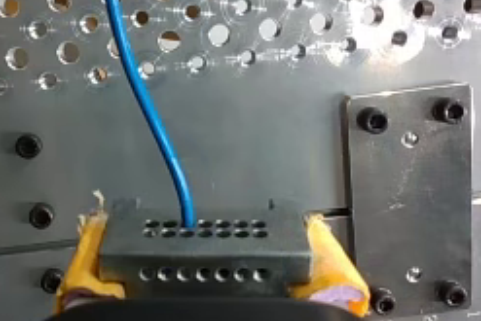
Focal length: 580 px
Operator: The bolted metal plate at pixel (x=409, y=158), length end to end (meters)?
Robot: I'd guess 0.099 meters.
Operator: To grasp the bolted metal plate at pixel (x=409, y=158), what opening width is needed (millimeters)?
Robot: Close to 50 millimeters.
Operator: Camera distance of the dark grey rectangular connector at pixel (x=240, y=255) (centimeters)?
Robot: Depth: 10.8 centimeters.
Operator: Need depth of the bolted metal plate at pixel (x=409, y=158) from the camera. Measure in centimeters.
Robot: The camera is 24.1 centimeters from the bolted metal plate at pixel (x=409, y=158).
